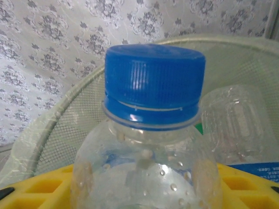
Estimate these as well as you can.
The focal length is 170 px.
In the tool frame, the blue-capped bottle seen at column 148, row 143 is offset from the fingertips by 0.3 cm to the right, 2.4 cm up and 0.9 cm back.
